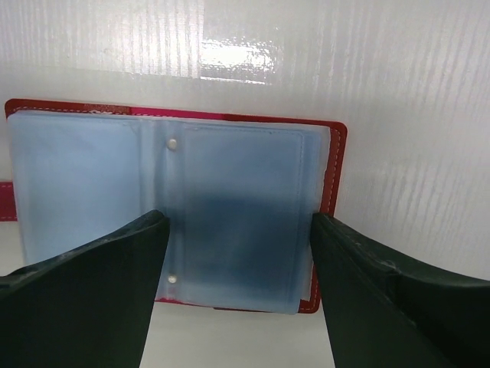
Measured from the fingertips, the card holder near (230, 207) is 0.7 centimeters away.
